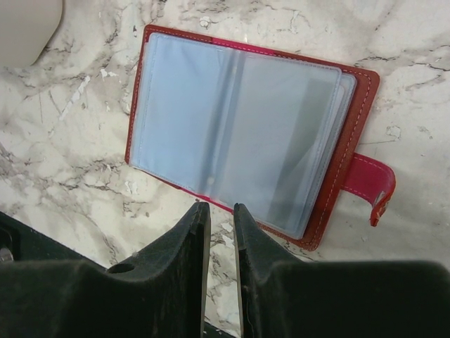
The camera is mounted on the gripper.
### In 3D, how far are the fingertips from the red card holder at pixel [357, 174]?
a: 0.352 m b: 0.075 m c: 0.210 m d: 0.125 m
b

